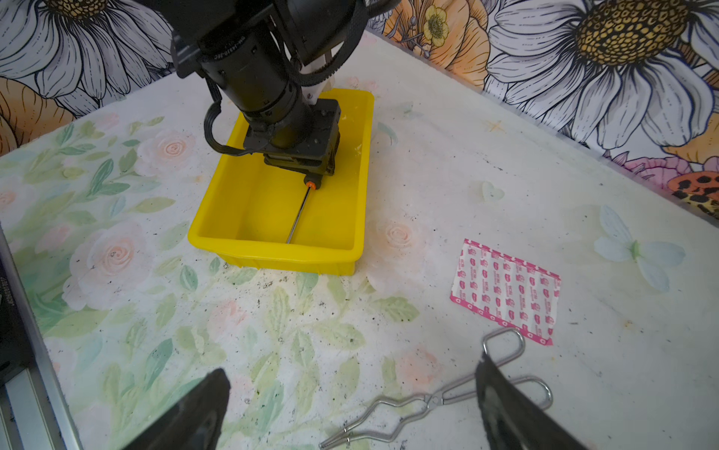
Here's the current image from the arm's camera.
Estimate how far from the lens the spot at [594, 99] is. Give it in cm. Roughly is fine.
About 38 centimetres from the camera.

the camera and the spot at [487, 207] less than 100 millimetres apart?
Nope.

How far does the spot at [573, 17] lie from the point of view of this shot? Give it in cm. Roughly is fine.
35 centimetres from the camera.

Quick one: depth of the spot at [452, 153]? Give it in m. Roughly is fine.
Approximately 0.39 metres.

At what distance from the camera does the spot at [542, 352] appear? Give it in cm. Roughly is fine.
The depth is 27 centimetres.

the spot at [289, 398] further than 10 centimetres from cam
Yep.

